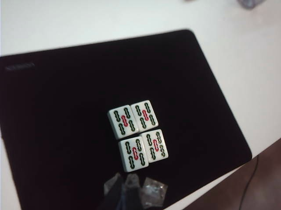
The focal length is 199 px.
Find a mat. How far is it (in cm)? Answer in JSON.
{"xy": [57, 131], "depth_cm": 27.7}
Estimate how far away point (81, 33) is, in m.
0.340
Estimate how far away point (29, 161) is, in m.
0.256
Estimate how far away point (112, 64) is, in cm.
33.7
